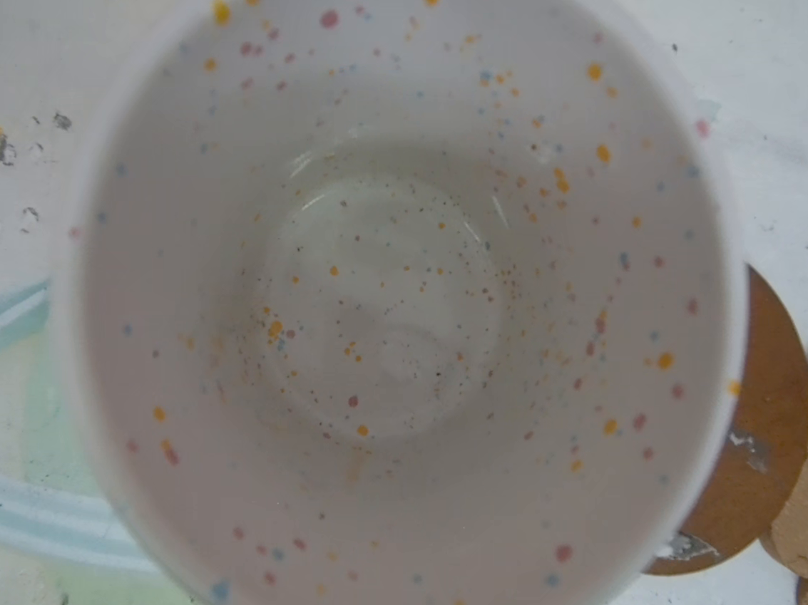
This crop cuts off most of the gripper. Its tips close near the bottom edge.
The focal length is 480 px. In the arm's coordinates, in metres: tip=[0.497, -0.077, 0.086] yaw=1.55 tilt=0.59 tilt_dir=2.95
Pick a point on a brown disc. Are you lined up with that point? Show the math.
Brown disc: pixel (761, 462)
Going straight down, the gripper lands at: (404, 572)
Error right in the image ≈ 0.132 m
Error up in the image ≈ 0.004 m
Image right, in the arm's axes = (cos(yaw), sin(yaw)) = (cos(1.55), sin(1.55)) = (0.021, 1.000)
Image up, in the arm's axes = (-sin(yaw), cos(yaw)) = (-1.000, 0.021)
Move = error right × image right + error up × image up = 0.132 × (0.021, 1.000) + 0.004 × (-1.000, 0.021) = (-0.001, 0.132) m
Goal = tip + move = (0.497, -0.077) + (-0.001, 0.132) = (0.496, 0.055) m
Length of the move = √((-0.001)² + 0.132²) = 0.132 m
Lined up (within 0.02 m)? 0.132 ≥ 0.02, so no
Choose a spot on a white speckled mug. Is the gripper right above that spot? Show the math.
White speckled mug: pixel (399, 296)
Going straight down, the gripper lands at: (404, 572)
Error right in the image ≈ 0.004 m
Error up in the image ≈ 0.056 m
Image right, in the arm's axes = (cos(yaw), sin(yaw)) = (cos(1.55), sin(1.55)) = (0.021, 1.000)
Image up, in the arm's axes = (-sin(yaw), cos(yaw)) = (-1.000, 0.021)
Move = error right × image right + error up × image up = 0.004 × (0.021, 1.000) + 0.056 × (-1.000, 0.021) = (-0.056, 0.005) m
Goal = tip + move = (0.497, -0.077) + (-0.056, 0.005) = (0.441, -0.072) m
Length of the move = √((-0.056)² + 0.005²) = 0.056 m
Lined up (within 0.02 m)? 0.056 ≥ 0.02, so no
